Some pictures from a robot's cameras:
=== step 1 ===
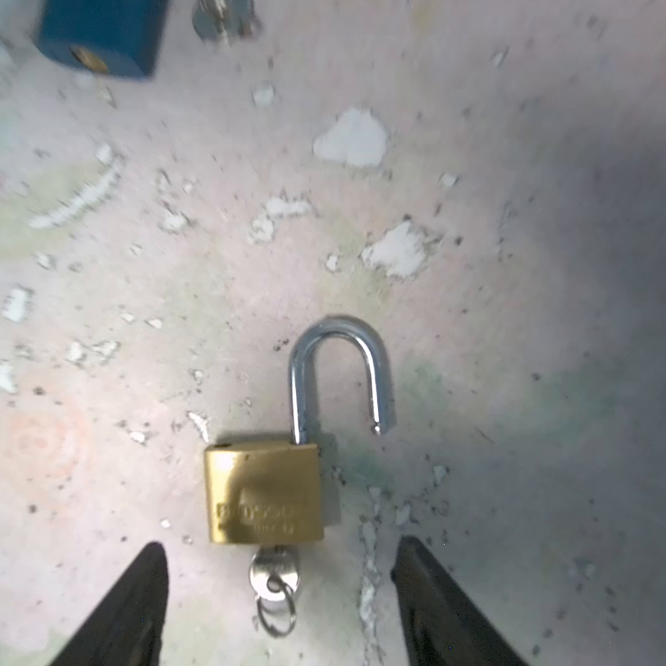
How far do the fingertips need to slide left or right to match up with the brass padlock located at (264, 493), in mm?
left by 2
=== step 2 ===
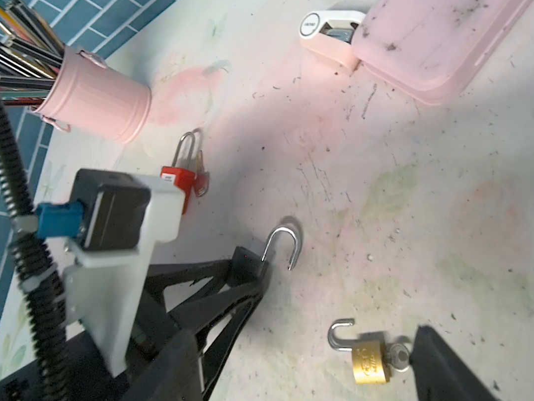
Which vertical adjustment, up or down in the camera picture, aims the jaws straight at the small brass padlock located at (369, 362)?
down
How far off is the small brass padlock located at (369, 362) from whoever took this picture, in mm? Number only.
201
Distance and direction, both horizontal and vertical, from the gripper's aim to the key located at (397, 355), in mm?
right by 59; down by 101
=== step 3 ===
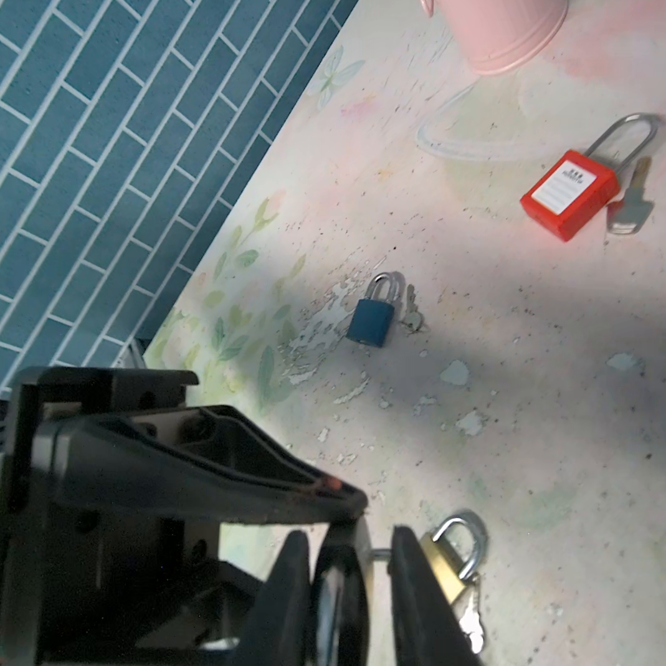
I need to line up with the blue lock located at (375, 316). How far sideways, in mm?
right by 29
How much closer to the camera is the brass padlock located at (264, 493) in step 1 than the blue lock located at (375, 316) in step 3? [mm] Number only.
240
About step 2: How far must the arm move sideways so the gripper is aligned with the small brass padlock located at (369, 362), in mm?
right by 43
